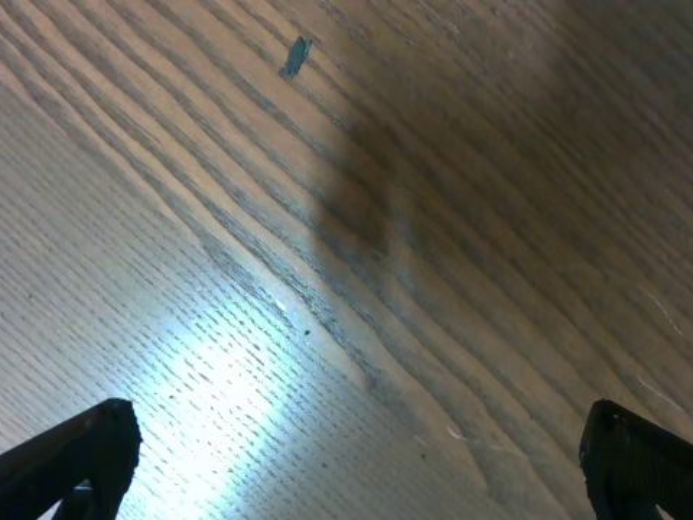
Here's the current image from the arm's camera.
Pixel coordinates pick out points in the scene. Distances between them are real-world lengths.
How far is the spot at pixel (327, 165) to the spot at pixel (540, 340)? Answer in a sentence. The actual distance between the spot at pixel (327, 165) and the spot at pixel (540, 340) is close to 10.0 centimetres.
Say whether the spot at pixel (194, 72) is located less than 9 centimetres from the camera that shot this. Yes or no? no
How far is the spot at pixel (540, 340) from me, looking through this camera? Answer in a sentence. In camera coordinates, the spot at pixel (540, 340) has a depth of 17.0 centimetres.
